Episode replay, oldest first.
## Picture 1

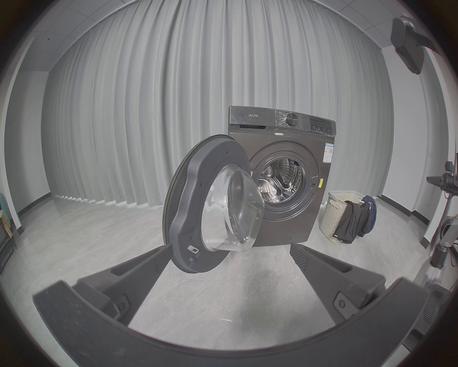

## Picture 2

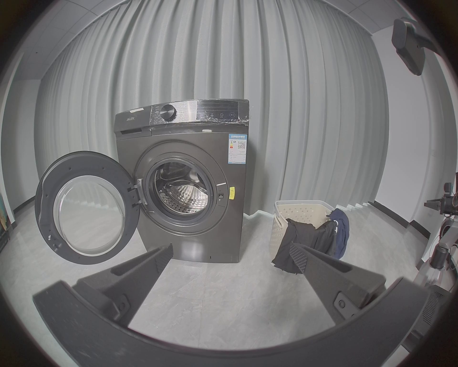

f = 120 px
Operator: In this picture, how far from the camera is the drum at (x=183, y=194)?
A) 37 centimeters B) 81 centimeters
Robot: B)
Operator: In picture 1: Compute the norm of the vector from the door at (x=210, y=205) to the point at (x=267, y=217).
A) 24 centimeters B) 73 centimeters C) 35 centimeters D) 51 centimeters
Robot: D)
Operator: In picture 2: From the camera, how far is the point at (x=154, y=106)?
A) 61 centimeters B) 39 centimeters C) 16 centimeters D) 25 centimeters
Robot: B)
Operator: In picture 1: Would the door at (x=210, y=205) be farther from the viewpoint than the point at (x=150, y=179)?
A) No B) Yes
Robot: A)
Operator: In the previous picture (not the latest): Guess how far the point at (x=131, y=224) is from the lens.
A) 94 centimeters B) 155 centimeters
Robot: A)
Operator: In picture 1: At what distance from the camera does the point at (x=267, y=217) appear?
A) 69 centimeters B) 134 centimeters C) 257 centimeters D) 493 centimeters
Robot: A)
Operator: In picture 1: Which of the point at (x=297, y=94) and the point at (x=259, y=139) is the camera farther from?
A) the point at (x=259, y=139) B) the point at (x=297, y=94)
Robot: B)
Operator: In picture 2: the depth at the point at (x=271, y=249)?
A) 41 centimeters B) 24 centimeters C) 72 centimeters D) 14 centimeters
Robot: C)
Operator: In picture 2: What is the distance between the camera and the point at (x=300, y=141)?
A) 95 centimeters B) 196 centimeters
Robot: A)
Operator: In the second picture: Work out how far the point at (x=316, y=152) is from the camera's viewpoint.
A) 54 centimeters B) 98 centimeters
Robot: B)
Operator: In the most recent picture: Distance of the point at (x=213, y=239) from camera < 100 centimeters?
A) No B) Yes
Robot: B)
